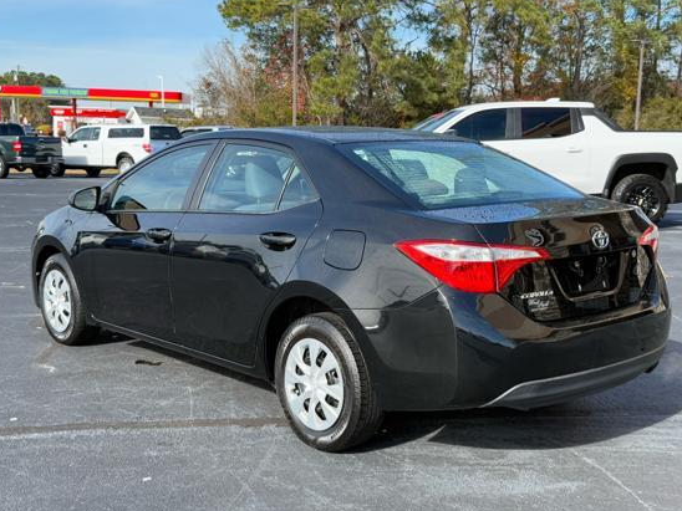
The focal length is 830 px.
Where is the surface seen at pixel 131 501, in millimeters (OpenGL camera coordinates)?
(-884, -1039, -3493)

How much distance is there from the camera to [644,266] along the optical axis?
4.16 metres

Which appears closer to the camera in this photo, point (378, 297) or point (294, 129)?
point (378, 297)

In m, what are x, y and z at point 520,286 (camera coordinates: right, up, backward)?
(0.77, -0.13, -3.56)

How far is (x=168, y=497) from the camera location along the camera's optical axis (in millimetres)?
3530

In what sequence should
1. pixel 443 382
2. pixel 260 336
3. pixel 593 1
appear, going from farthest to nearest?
pixel 593 1
pixel 260 336
pixel 443 382

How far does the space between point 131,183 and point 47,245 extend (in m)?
1.04

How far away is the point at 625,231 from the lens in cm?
401

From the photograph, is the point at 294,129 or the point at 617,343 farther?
the point at 294,129

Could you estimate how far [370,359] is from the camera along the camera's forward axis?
12.3 feet

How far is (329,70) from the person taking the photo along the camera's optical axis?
147ft

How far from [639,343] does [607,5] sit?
5535cm

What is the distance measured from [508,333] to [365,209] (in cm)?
89

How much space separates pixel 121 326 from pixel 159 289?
2.00 feet

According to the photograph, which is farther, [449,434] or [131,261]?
[131,261]

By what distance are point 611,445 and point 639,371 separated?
432mm

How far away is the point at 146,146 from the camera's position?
27.8 m

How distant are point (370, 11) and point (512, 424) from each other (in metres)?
40.1

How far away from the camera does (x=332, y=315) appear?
3.91m

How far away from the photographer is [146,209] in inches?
204

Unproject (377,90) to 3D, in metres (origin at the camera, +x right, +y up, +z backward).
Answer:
(1.95, 8.77, -44.18)

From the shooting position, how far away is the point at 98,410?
182 inches

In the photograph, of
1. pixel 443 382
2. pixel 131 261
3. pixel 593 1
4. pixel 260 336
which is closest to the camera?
pixel 443 382
